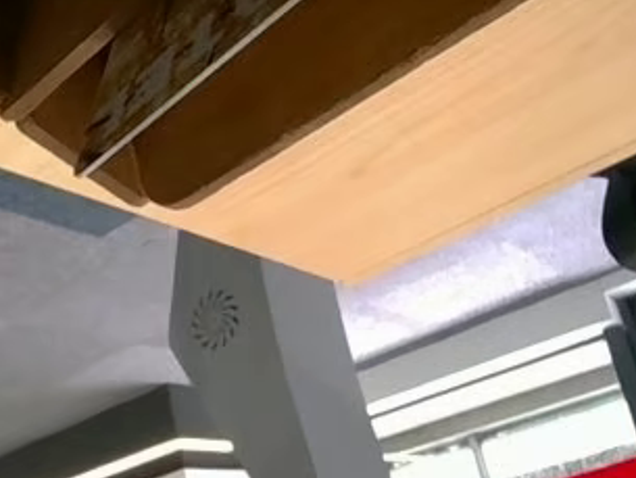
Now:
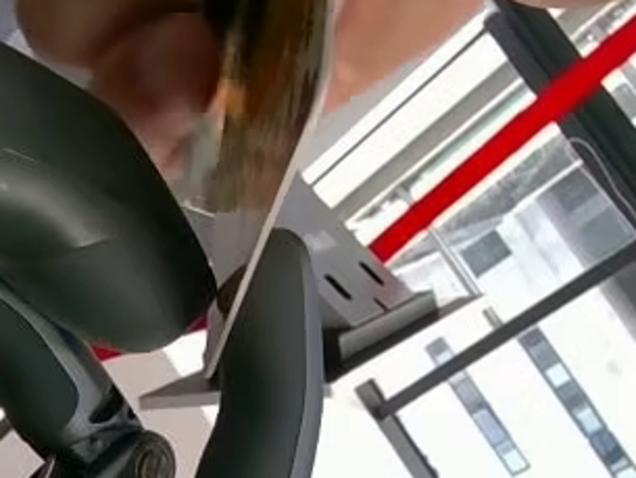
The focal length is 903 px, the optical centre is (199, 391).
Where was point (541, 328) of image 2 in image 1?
out of view
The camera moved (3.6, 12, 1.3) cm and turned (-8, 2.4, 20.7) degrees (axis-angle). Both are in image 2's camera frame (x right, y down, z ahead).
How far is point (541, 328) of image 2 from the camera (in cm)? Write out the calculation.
In image 1: out of view, so can't triangulate
Depth ~ 445.3 cm
